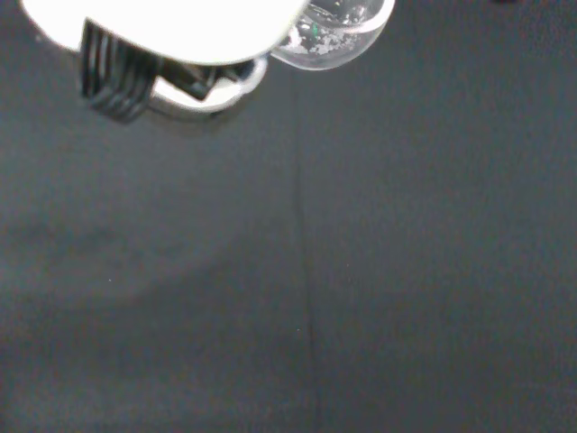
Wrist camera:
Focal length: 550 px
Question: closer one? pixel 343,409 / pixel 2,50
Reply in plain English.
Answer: Depth-wise, of pixel 343,409 and pixel 2,50, the nearer is pixel 343,409.

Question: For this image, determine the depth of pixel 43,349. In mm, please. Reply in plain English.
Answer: As far as I can tell, pixel 43,349 is 322mm from the camera.

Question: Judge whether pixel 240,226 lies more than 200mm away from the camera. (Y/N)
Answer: Y

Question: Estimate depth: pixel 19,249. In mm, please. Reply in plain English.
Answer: Relative to the camera, pixel 19,249 sits at a depth of 351mm.

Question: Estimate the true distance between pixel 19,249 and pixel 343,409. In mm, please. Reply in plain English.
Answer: Pixel 343,409 lies at a distance from pixel 19,249 of about 224mm.

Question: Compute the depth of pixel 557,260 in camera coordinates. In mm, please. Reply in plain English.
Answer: The camera is separated from pixel 557,260 by 399mm.

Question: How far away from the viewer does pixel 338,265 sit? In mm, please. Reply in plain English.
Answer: Pixel 338,265 sits 374mm from the camera.

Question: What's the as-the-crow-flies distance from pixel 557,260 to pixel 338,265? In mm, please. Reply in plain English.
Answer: Between pixel 557,260 and pixel 338,265, the distance is 161mm.

